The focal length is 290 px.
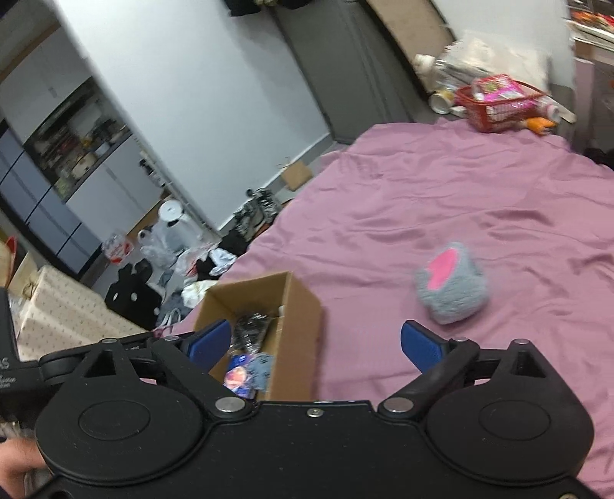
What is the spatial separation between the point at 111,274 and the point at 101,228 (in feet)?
1.379

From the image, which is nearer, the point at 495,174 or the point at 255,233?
the point at 495,174

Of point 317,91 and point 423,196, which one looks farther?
point 317,91

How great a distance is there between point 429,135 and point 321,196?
10.79 inches

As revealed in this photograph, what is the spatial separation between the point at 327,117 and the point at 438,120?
1.135 metres

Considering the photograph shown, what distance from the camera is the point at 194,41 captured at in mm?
1002

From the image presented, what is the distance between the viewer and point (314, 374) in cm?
34.8

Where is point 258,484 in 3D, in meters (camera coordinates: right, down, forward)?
(-0.009, 0.038, 0.035)

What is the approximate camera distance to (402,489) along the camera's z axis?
0.033 metres

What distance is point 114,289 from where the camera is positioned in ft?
4.177

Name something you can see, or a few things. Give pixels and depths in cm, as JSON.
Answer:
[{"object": "blue denim plush", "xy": [261, 369], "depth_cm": 35.4}, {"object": "red basket", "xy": [500, 104], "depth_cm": 45.7}, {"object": "open cardboard box", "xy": [297, 318], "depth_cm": 33.2}]

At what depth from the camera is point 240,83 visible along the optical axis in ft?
4.091

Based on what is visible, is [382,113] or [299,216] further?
[382,113]

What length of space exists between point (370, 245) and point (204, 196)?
1.173 m

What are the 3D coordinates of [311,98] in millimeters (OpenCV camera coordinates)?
(-24, -926, 1540)

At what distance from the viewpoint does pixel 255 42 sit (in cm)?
118.6

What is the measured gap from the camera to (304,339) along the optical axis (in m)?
0.333

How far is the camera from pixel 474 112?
50.0 cm
